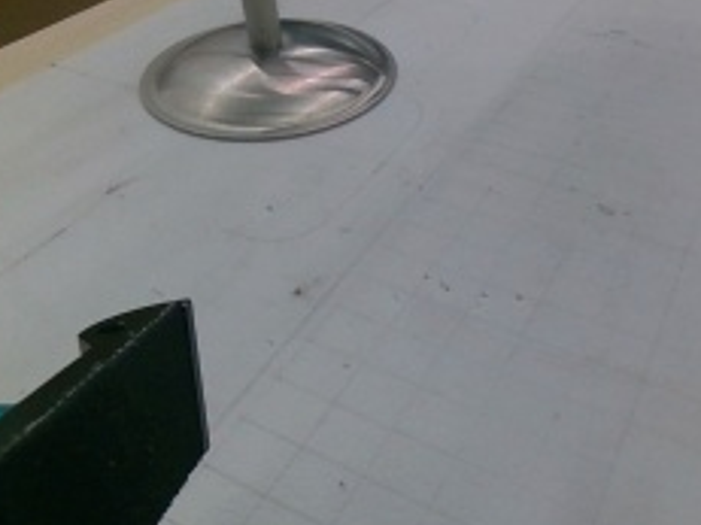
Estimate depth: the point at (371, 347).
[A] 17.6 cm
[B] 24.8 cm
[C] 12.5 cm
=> [B]
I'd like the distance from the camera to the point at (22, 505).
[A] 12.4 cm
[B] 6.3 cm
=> [B]
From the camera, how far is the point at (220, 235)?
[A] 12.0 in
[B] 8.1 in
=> [A]
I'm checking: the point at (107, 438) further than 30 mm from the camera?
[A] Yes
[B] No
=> [A]
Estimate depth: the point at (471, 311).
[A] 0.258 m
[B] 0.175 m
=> [A]
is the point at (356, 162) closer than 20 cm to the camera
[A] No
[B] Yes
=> [A]
